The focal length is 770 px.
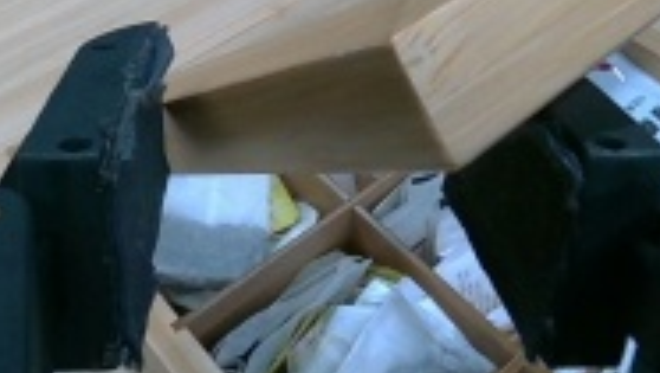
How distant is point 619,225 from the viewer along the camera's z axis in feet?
0.27

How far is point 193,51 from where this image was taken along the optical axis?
40.4 centimetres

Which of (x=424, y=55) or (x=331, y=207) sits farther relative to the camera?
(x=331, y=207)

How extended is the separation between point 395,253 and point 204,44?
0.680 ft

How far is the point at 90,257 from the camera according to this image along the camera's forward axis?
81 millimetres

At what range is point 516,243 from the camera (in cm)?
9.5

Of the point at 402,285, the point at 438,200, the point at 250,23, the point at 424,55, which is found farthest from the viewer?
the point at 250,23

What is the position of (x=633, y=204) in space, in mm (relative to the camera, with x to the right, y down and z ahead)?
(30, 2, 82)

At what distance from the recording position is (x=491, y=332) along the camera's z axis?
23.0 cm

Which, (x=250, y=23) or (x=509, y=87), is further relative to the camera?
(x=250, y=23)

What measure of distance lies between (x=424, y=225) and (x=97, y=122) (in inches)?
7.18

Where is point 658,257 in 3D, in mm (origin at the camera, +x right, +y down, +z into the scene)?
(33, 7, 82)

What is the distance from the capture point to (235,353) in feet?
0.75

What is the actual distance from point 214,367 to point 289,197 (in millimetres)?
72

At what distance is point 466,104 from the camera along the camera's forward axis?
0.07 meters

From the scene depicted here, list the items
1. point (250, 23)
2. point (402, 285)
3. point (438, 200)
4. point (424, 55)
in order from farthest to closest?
point (250, 23) → point (438, 200) → point (402, 285) → point (424, 55)

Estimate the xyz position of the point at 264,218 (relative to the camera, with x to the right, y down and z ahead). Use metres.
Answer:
(-0.023, 0.011, 0.264)

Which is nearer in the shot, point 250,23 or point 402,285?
point 402,285

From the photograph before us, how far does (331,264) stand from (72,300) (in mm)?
169

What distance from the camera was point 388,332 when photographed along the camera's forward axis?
233 mm

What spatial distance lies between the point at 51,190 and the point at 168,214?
187 millimetres

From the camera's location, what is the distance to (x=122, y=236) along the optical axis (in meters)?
0.08

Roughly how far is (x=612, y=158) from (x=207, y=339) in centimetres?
17.4
